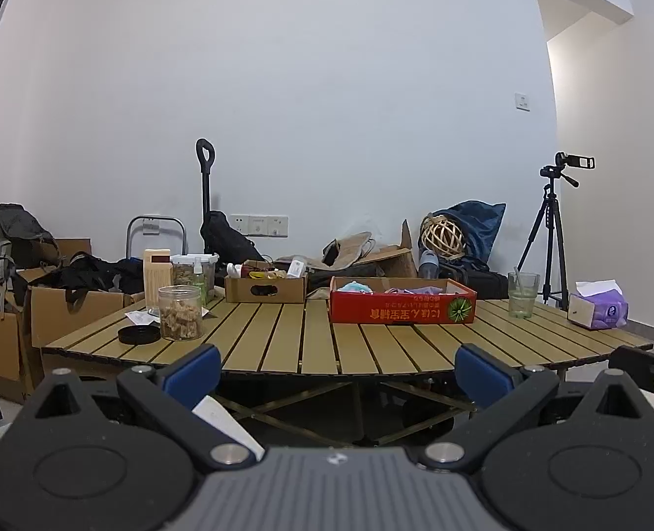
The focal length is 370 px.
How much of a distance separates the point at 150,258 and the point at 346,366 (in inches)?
22.58

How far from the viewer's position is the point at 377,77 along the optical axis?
4.960 feet

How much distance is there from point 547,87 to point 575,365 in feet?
5.621

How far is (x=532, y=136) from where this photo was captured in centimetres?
157.3

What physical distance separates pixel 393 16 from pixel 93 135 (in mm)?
1578

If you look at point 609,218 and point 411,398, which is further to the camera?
point 609,218

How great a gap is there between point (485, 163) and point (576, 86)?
1.885 meters

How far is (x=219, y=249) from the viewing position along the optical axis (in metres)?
1.328

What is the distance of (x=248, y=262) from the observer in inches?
48.84

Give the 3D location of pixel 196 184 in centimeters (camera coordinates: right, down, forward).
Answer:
(-57.9, -35.4, 152.4)

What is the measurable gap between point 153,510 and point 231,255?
1325mm

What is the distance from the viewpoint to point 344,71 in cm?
150.1

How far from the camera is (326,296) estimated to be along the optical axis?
41.14 inches

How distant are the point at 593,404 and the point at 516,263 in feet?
5.866

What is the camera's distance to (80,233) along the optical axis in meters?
1.505

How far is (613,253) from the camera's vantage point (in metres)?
2.064

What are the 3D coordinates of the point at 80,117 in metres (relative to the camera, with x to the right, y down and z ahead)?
(-1.252, -0.735, 1.436)

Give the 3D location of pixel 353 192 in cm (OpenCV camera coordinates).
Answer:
(11.2, -31.3, 156.4)

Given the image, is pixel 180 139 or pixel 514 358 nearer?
pixel 514 358

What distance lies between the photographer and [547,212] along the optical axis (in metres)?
1.343

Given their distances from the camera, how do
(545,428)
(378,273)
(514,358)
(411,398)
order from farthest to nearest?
(378,273), (411,398), (514,358), (545,428)

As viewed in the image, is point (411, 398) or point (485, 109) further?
point (485, 109)

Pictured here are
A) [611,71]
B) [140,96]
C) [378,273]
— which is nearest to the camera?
[378,273]
